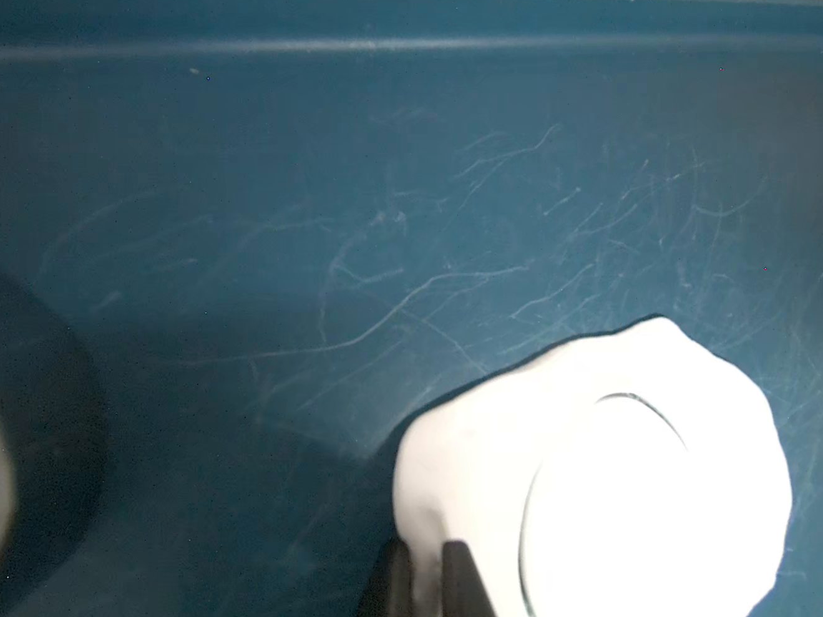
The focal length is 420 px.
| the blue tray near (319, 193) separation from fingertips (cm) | 8 |
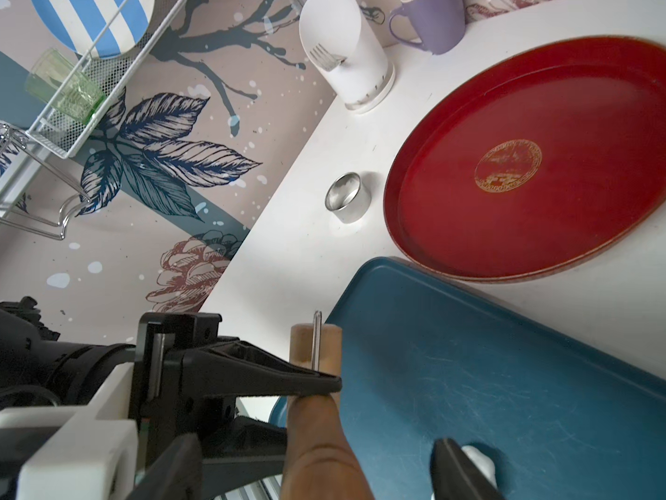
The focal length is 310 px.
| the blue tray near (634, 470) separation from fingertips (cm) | 24 |
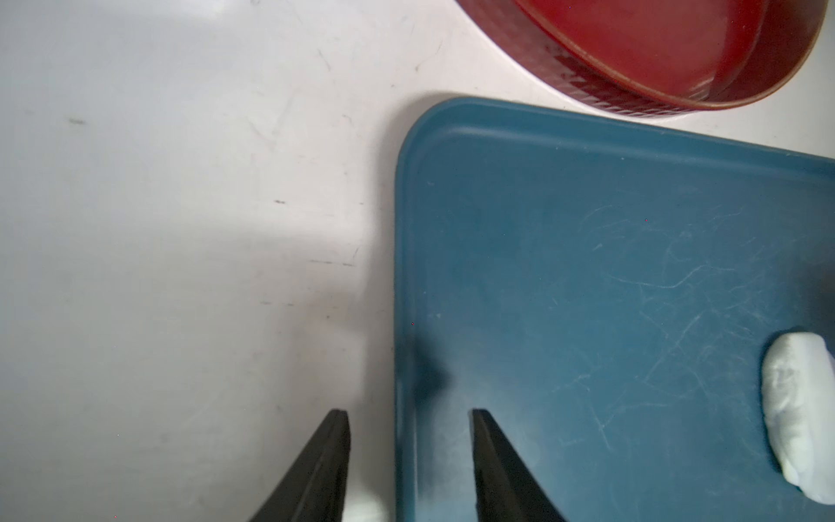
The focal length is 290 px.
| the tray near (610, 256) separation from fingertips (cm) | 11 |
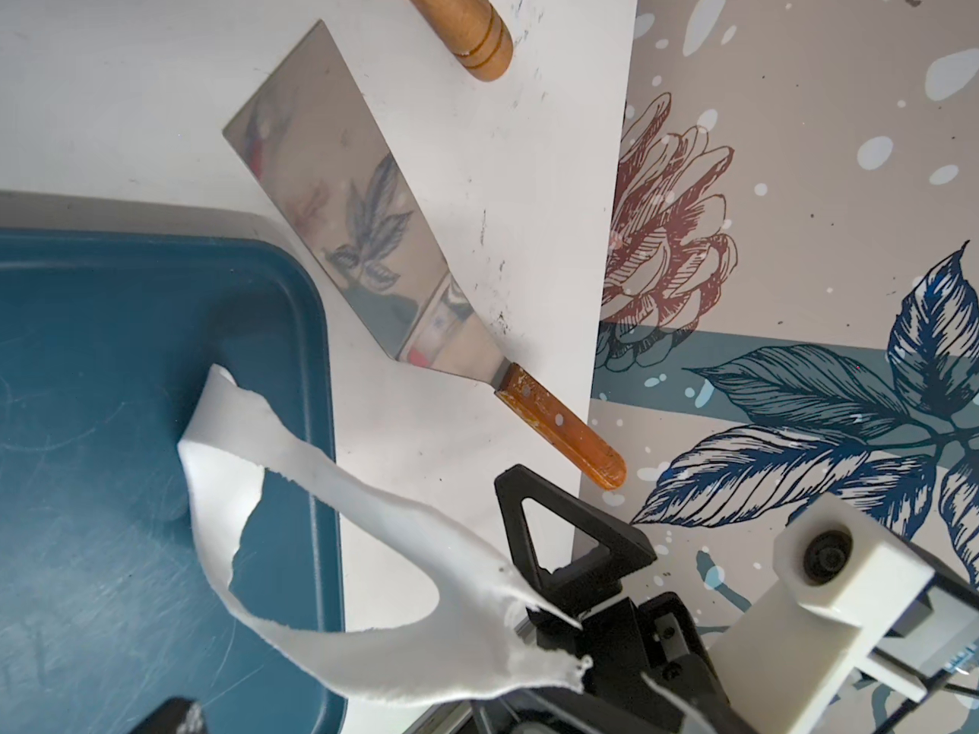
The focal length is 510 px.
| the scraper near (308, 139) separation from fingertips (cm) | 22 |
